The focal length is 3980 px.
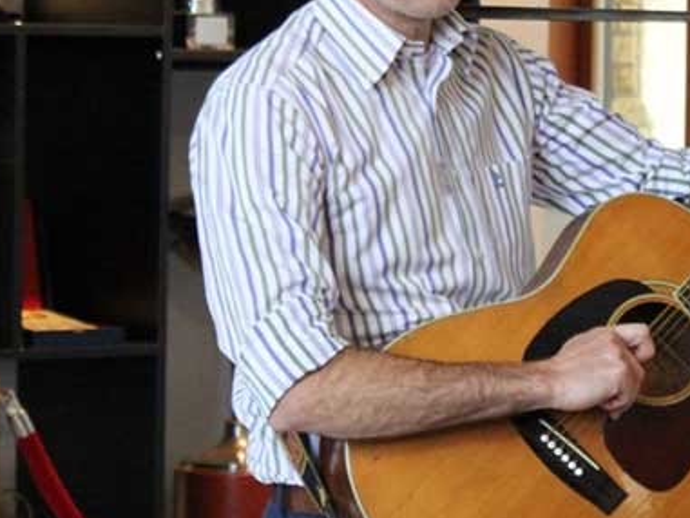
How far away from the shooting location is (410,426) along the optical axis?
4213 mm

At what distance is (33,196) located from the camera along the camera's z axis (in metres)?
7.34

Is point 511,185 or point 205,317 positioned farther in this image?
point 205,317

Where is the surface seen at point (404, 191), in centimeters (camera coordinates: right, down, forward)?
(7, -7, 437)

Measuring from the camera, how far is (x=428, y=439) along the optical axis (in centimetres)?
431

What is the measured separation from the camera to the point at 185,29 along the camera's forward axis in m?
7.23

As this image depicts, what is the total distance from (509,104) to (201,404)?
3.14 meters

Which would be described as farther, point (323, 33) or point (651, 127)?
point (651, 127)

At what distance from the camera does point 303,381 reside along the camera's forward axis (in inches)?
163

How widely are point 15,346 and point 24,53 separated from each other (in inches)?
19.8

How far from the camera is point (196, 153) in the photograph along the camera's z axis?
4400 millimetres

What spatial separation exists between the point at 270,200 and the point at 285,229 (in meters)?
0.04

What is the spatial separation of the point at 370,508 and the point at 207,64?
3.08 meters

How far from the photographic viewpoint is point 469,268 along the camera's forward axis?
4.43 metres

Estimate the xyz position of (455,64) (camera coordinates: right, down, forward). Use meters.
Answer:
(0.13, -0.23, 4.61)

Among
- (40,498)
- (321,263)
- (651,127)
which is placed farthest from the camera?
(651,127)

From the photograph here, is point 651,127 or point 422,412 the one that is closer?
point 422,412

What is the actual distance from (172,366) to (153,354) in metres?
0.74

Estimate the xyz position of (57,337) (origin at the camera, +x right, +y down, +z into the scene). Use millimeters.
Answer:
(-498, 136, 6916)

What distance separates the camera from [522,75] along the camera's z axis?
15.6 feet

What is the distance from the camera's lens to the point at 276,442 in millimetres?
4313

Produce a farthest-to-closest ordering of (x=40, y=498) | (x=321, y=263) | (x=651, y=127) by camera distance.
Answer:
(x=651, y=127) → (x=40, y=498) → (x=321, y=263)

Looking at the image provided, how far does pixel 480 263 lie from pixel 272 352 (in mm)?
399
